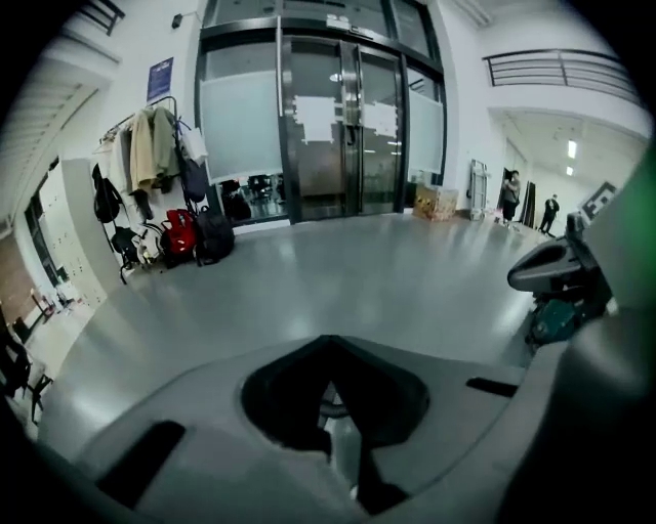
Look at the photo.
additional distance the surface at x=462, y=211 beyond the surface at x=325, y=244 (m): 1.06
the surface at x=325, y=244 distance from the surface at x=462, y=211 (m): 3.00
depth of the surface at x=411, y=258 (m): 1.11
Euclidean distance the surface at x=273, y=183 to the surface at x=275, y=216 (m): 0.41
